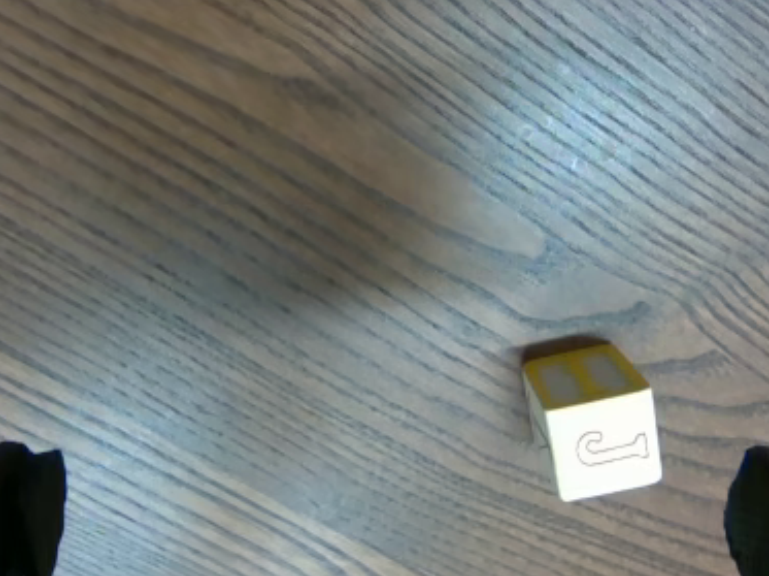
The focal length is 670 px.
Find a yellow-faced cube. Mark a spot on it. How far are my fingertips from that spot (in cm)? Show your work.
Where the fingertips would meet: pixel (365, 484), depth ≈ 9.5 cm
Yellow-faced cube: pixel (592, 420), depth ≈ 18.1 cm
Ahead = object depth - fingertip depth = 18.1 - 9.5 = 8.6 cm
Right of the fingertips ≈ 6.1 cm
Down from the fingertips ≈ 1.3 cm
Straight-line distance = sqrt(ahead^2 + right^2 + down^2) = sqrt(8.6^2 + 6.1^2 + 1.3^2) = 10.6 cm
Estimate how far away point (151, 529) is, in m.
0.224
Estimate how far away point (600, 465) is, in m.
0.185
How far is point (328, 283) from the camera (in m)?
0.201
